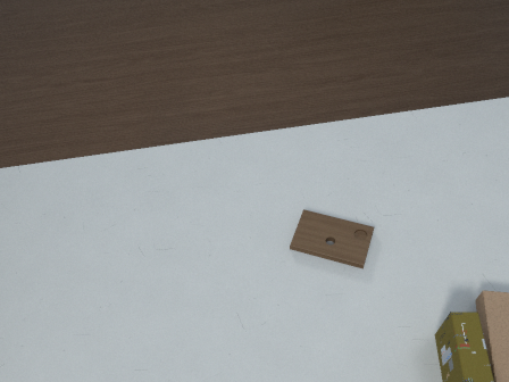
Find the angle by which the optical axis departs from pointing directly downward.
About 39 deg
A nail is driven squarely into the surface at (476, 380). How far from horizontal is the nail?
About 90 deg
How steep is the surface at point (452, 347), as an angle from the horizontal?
About 88 deg
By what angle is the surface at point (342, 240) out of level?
About 0 deg
